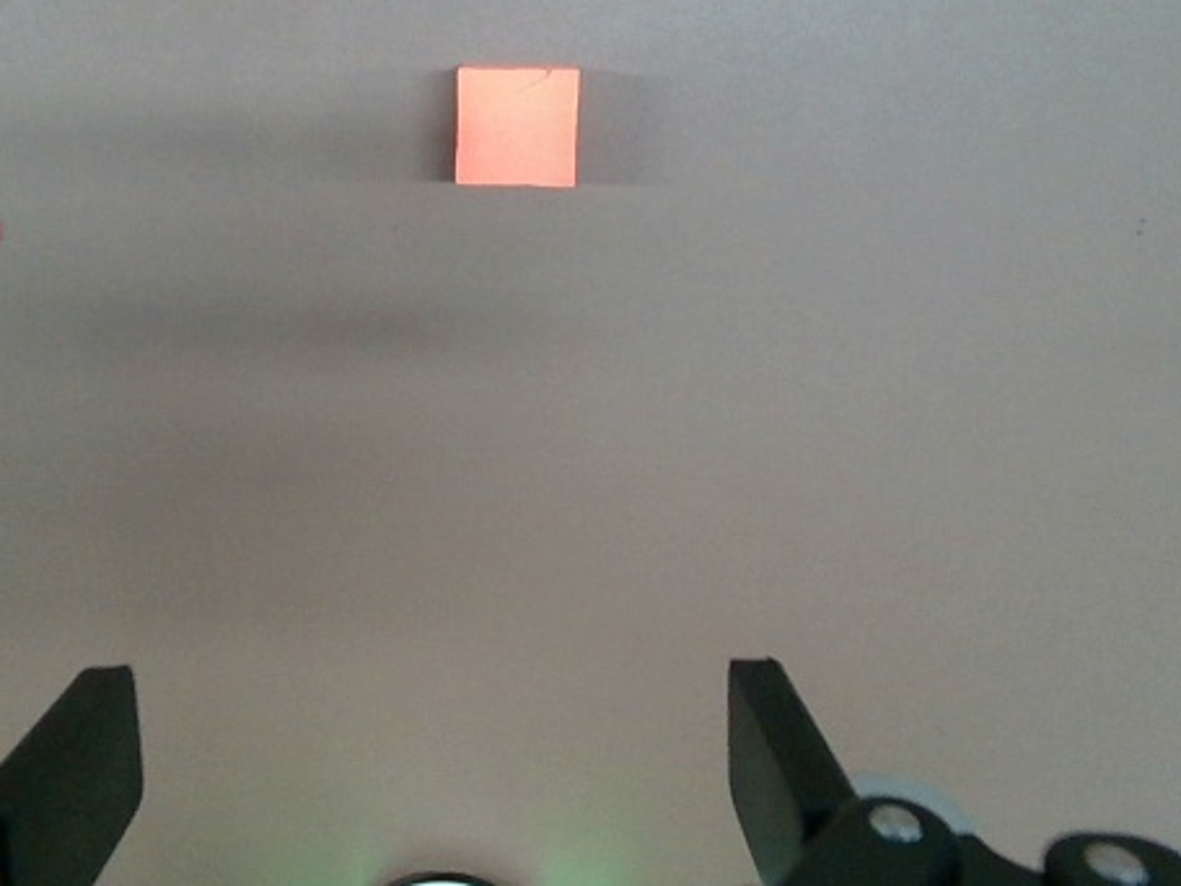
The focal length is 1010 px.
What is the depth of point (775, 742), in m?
0.123
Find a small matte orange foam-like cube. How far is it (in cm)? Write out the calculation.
Pixel: (514, 133)
Edges: (457, 125), (576, 125)
Span in pixels = 576 - 457 = 119 px
True span ≈ 6.1 cm
Depth = focal length · true span / span in pixels = 1010 · 6.1 / 119 = 51.8 cm
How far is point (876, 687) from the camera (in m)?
0.662
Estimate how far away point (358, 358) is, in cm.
61.5
